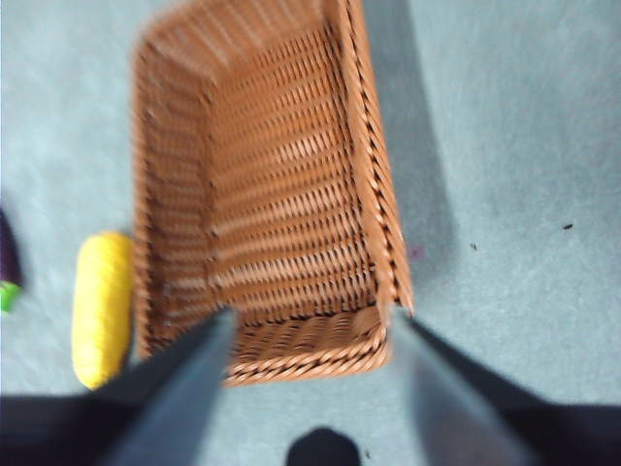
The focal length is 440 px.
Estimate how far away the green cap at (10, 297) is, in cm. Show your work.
Physical span ~ 2.7 cm
Edges: (10, 282), (10, 308)
Span in the image = 308 - 282 = 26 px
Depth = focal length * physical span / span in the image = 440 * 2.7 / 26 = 45.7 cm
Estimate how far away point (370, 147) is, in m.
0.249
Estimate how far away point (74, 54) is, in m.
0.491
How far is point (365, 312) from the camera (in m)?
0.287
